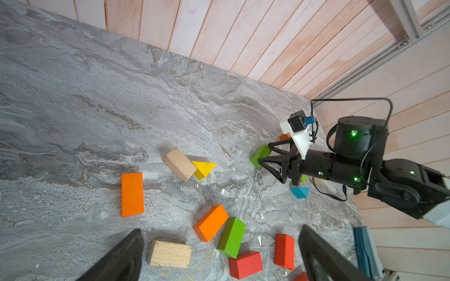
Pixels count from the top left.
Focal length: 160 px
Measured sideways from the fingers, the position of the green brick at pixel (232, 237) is 2 centimeters right.
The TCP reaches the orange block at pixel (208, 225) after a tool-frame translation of 2 centimeters left, 16 centimeters down and 12 centimeters forward.
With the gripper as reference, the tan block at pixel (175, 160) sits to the left.
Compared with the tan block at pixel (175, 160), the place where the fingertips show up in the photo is lower.
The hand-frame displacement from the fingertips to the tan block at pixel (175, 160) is 8 centimeters left, 7 centimeters down and 19 centimeters forward.
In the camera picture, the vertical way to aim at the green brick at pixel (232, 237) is down.
